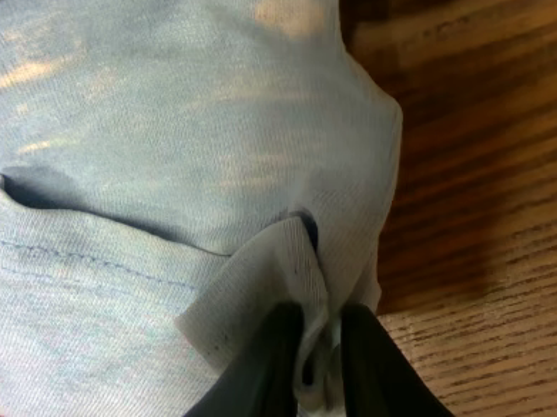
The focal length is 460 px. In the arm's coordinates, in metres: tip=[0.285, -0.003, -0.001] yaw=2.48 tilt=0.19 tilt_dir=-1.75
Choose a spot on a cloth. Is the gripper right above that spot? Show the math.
Cloth: pixel (134, 125)
Going straight down, the gripper lands at: (318, 328)
Gap right in the picture ≈ -0.037 m
Gap up in the picture ≈ 0.040 m
Picture right, in the arm's axes = (cos(yaw), sin(yaw)) = (cos(2.48), sin(2.48)) = (-0.789, 0.614)
Picture up, in the arm's axes = (-sin(yaw), cos(yaw)) = (-0.614, -0.789)
Move = gap right × picture right + gap up × picture up = -0.037 × (-0.789, 0.614) + 0.040 × (-0.614, -0.789) = (0.005, -0.054) m
Target = tip + move = (0.285, -0.003) + (0.005, -0.054) = (0.290, -0.057) m
Length of the move = √(0.005² + (-0.054)²) = 0.054 m
Lined up (within 0.02 m)? 0.054 ≥ 0.02, so no
